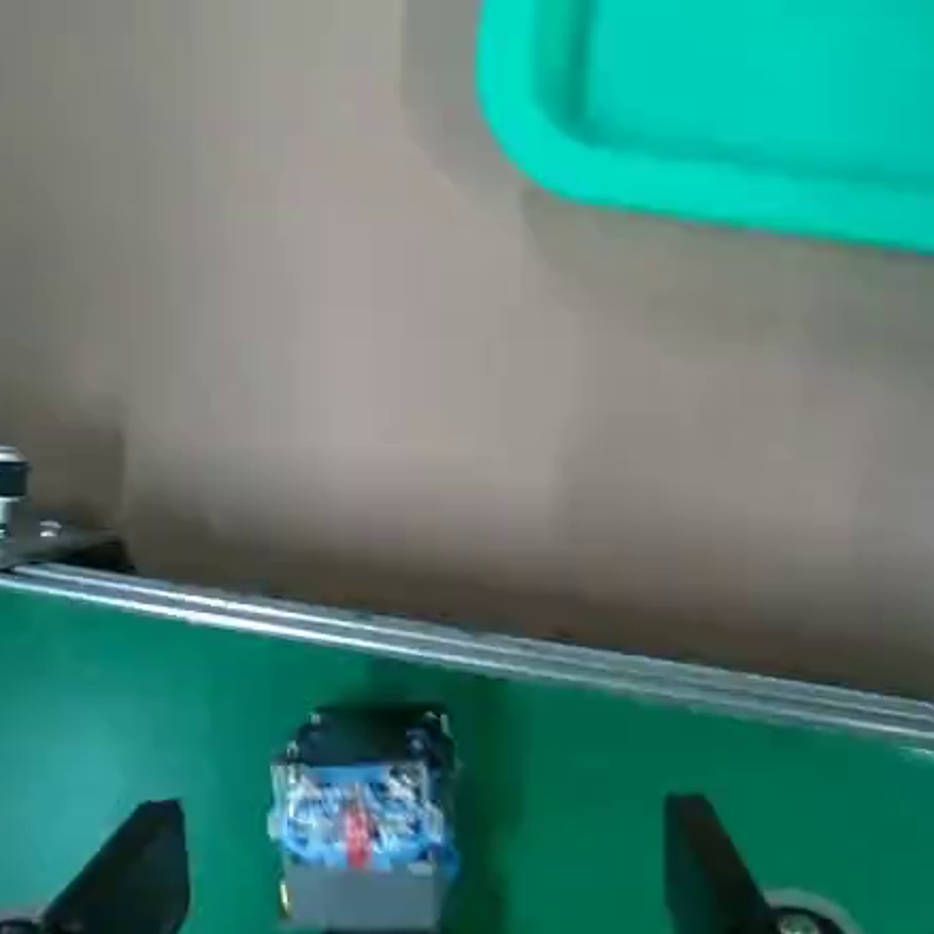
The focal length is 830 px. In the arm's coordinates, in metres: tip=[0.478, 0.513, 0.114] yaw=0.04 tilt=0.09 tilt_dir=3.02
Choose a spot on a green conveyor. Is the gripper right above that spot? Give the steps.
Green conveyor: at (645, 809)
Spot straight below the gripper: (459, 718)
Error right in the picture ≈ 0.045 m
Error up in the picture ≈ -0.022 m
Picture right, in the arm's axes = (cos(yaw), sin(yaw)) = (cos(0.04), sin(0.04)) = (0.999, 0.040)
Picture up, in the arm's axes = (-sin(yaw), cos(yaw)) = (-0.040, 0.999)
Move = error right × picture right + error up × picture up = 0.045 × (0.999, 0.040) + (-0.022) × (-0.040, 0.999) = (0.046, -0.020) m
Target = tip + move = (0.478, 0.513) + (0.046, -0.020) = (0.524, 0.493) m
Distance to move = √(0.046² + (-0.020)²) = 0.050 m
Lined up (within 0.02 m)? 0.050 ≥ 0.02, so no
